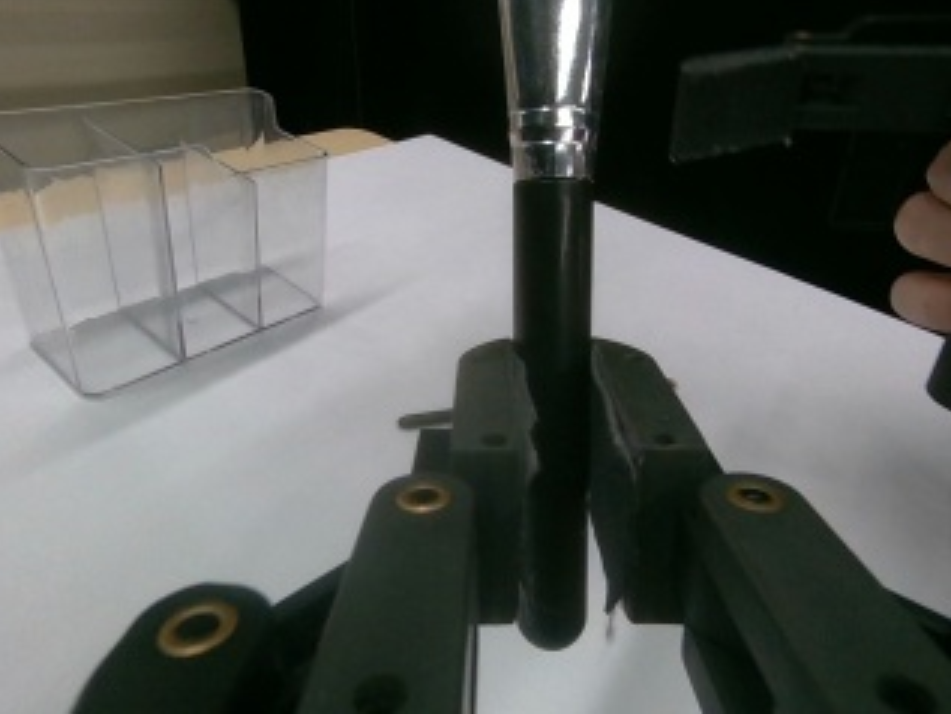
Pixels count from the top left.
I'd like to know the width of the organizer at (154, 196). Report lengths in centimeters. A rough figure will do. About 13 cm.
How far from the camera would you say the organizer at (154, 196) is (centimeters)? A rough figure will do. About 25 cm.
